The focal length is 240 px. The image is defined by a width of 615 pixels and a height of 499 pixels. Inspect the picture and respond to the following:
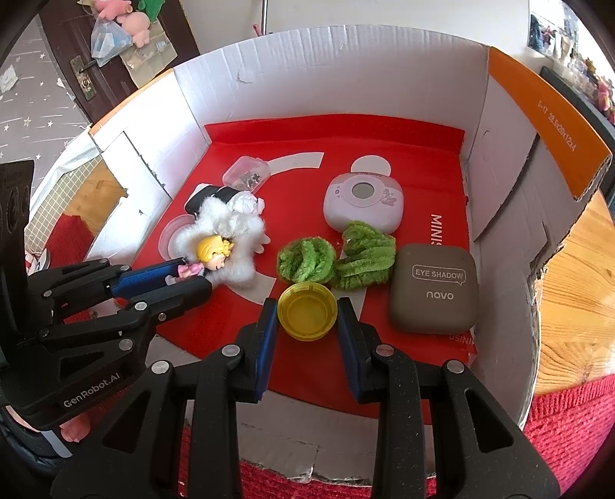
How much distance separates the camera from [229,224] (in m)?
0.14

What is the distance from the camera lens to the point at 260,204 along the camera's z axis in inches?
6.62

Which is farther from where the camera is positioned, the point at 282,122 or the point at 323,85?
the point at 282,122

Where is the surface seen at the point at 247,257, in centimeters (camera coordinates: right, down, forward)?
(-3.5, 0.8, 14.3)

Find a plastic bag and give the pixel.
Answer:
[109,40]

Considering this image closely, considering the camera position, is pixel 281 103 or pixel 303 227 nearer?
pixel 303 227

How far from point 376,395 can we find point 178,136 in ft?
0.85

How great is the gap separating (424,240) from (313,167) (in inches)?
4.17

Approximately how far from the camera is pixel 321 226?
15.8cm

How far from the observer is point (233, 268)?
139mm

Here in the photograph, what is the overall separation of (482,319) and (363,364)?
0.270 feet

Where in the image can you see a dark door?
(62, 50)

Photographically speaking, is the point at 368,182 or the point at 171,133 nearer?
the point at 368,182

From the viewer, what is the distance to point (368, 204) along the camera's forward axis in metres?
0.13

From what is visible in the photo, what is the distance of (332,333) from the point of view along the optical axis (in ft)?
0.39

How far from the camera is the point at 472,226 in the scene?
0.13 m

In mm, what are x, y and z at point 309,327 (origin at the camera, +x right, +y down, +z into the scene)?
(2, 41, 115)

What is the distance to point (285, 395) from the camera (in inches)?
4.05

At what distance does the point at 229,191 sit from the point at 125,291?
0.10 m
